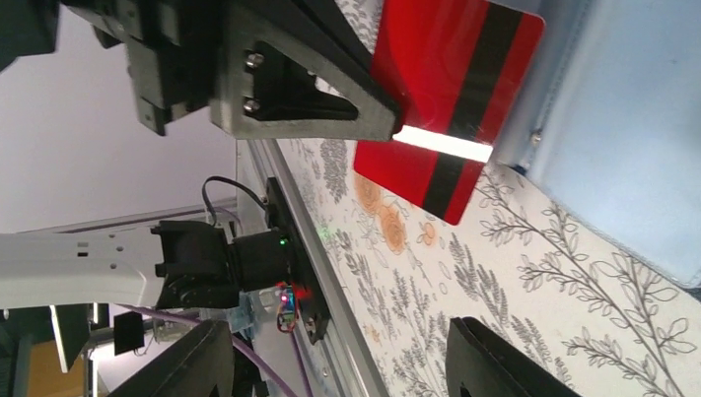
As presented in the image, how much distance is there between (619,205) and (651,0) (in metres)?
0.054

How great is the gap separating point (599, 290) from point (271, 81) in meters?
0.149

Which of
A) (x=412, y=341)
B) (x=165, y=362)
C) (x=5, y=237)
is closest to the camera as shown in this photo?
(x=165, y=362)

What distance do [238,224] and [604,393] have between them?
2.400ft

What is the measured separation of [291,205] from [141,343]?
3.369 m

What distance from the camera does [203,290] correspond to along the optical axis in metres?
0.406

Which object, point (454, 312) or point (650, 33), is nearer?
point (650, 33)

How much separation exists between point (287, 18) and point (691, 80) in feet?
0.410

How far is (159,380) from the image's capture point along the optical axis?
0.212 ft

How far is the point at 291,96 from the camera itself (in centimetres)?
19.4

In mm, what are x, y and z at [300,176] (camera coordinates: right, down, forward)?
(-53, -23, 440)

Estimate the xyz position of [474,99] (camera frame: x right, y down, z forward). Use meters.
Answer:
(0.042, -0.033, 0.144)

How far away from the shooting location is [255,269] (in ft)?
1.454

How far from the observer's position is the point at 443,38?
13.9cm

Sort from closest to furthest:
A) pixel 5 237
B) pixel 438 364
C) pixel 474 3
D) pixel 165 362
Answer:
pixel 165 362
pixel 474 3
pixel 438 364
pixel 5 237

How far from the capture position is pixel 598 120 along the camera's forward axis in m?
0.125

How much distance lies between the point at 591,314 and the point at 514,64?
91 millimetres

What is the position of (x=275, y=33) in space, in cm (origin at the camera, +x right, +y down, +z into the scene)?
(-2.8, -6.2, 15.7)

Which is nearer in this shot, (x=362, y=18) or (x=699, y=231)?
(x=699, y=231)

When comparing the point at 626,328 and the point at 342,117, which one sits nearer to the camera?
the point at 626,328

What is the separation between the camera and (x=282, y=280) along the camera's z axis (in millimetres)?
463

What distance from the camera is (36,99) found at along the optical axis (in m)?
0.544

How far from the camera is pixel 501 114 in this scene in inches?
5.56
